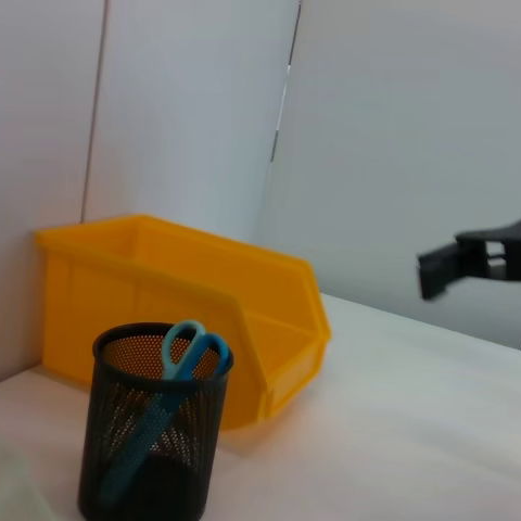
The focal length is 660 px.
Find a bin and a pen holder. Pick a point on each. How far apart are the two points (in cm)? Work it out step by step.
Bin: pixel (204, 304), depth ≈ 47.8 cm
Pen holder: pixel (153, 433), depth ≈ 37.0 cm
Difference in the image plane ≈ 6.7 cm
Depth difference = 47.8 - 37.0 = 10.8 cm
Total distance = sqrt(difference in the image plane^2 + depth difference^2) = sqrt(6.7^2 + 10.8^2) = 12.7 cm
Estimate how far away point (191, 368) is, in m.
0.413
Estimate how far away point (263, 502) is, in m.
0.442
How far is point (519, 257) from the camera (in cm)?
38.4
